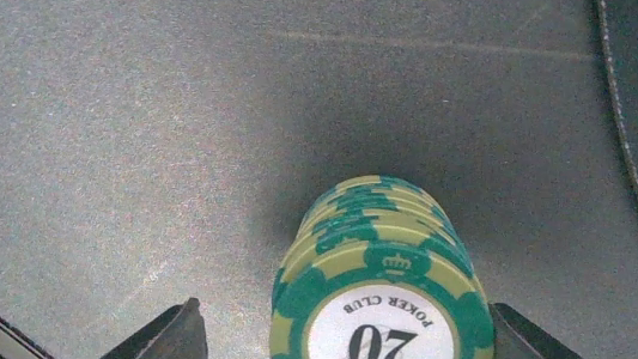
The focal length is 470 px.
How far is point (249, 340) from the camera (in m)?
0.127
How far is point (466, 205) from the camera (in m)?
0.115
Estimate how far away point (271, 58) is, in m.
0.111
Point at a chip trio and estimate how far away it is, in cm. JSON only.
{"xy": [382, 336], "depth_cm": 8.1}
